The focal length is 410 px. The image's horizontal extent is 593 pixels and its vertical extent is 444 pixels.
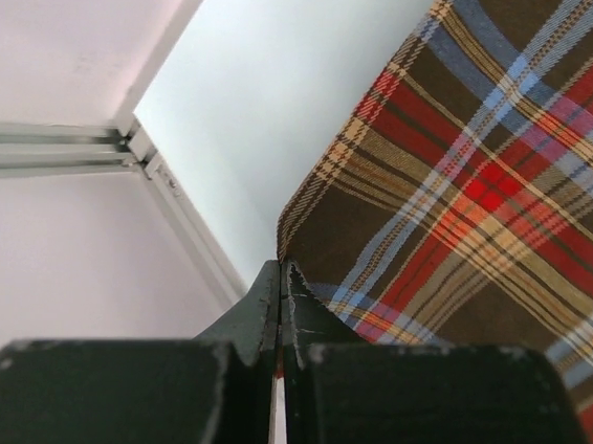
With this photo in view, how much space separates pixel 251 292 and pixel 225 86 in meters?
0.212

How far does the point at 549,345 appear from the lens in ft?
0.650

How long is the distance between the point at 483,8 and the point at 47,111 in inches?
12.44

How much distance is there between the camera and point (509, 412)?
0.103 ft

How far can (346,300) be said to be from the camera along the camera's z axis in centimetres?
20.3

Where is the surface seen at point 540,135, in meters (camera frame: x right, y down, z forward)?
(0.113, -0.040, 0.191)

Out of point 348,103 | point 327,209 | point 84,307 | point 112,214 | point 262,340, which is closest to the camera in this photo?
point 262,340

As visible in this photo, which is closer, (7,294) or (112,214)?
(7,294)

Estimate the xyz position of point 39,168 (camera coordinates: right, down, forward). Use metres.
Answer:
(-0.211, -0.044, 0.327)

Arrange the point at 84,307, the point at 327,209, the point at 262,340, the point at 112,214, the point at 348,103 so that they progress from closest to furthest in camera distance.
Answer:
the point at 262,340 < the point at 327,209 < the point at 348,103 < the point at 84,307 < the point at 112,214

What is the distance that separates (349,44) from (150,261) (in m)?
0.238

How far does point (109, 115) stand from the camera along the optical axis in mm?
368

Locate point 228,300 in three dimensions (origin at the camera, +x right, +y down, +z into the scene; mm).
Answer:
(-57, 64, 342)

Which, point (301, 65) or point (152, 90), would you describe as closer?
point (301, 65)

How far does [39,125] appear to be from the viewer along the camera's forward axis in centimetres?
32.7

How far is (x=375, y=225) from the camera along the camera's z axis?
20.2cm

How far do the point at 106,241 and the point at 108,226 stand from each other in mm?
16

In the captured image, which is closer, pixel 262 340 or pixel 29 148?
pixel 262 340

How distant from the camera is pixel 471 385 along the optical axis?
0.107ft

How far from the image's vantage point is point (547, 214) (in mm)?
194

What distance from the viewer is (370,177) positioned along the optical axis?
0.196m

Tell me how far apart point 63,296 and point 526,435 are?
0.312 metres

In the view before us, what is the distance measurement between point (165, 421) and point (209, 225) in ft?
0.947
